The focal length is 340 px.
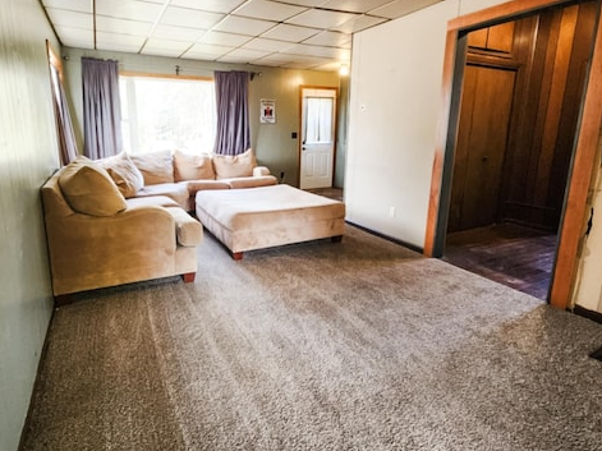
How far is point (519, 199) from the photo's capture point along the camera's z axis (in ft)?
15.6

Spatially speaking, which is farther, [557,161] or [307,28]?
[557,161]

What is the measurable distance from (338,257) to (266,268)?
2.46ft

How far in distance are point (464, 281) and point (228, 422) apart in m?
2.27

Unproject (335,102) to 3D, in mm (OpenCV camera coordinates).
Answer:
(680, -2619, 7029)

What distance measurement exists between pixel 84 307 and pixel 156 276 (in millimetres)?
520

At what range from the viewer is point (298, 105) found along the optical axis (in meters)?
6.47

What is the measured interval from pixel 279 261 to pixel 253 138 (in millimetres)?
3554

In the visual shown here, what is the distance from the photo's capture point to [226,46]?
440 centimetres

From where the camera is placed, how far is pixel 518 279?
3144 millimetres

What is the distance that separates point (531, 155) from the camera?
181 inches

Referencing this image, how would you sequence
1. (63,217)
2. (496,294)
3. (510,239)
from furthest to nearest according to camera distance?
(510,239), (496,294), (63,217)

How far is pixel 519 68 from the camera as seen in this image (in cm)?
431

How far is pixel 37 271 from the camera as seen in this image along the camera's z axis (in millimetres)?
1761

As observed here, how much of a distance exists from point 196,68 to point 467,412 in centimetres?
559

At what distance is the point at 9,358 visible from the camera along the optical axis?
1184 mm

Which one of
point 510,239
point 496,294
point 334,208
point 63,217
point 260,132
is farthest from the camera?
point 260,132

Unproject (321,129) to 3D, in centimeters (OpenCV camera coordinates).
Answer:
(38, -205, 705)

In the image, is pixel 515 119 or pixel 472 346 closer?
pixel 472 346

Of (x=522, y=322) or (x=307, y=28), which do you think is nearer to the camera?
(x=522, y=322)

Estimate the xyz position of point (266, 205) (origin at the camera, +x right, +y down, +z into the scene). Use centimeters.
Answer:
(-38, -23, 347)

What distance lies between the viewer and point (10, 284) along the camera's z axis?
126 cm

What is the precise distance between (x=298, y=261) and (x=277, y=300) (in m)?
0.79
